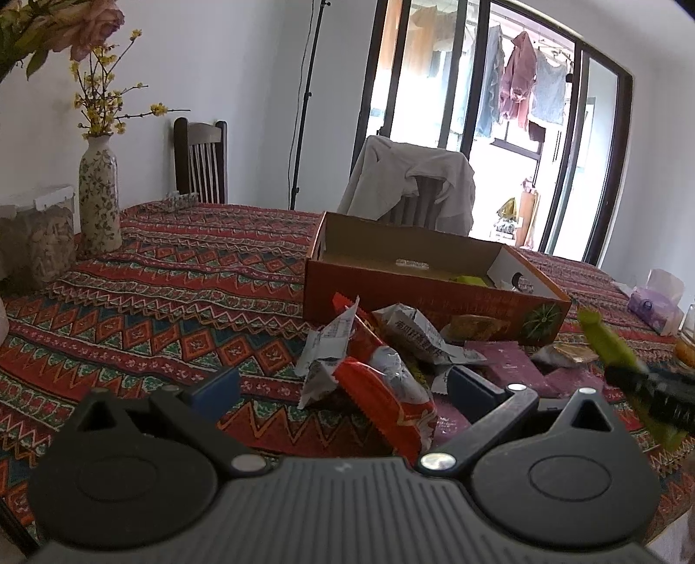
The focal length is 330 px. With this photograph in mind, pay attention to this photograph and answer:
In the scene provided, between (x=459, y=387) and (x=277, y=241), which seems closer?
(x=459, y=387)

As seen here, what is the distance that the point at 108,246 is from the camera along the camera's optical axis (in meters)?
0.419

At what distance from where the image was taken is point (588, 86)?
5.936 ft

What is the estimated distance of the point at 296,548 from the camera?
1.45 inches

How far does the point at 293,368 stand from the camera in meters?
0.277

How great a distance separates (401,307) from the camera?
269mm

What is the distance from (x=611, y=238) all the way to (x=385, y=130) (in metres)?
2.213

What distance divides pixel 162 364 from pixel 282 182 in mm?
1823

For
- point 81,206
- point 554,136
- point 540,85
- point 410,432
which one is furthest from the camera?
point 554,136

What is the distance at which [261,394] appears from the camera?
24.2 centimetres

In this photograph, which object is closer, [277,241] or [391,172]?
[277,241]

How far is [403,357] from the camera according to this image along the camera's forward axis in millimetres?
253

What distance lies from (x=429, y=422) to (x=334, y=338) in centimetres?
8.3

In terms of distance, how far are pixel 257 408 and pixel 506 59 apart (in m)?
3.303

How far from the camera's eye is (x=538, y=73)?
7.201 ft

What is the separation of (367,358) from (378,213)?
1161mm

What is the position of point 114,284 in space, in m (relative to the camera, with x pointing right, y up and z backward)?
(-0.297, 0.007, -0.343)

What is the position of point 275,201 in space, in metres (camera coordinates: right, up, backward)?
(-0.434, 0.553, -1.955)

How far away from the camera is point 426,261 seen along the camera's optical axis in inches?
21.66

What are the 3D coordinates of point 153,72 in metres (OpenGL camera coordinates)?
(-0.475, 0.541, -0.565)

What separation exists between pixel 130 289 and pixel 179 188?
0.618m

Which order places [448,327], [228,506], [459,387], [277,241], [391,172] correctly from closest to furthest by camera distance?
1. [228,506]
2. [459,387]
3. [448,327]
4. [277,241]
5. [391,172]
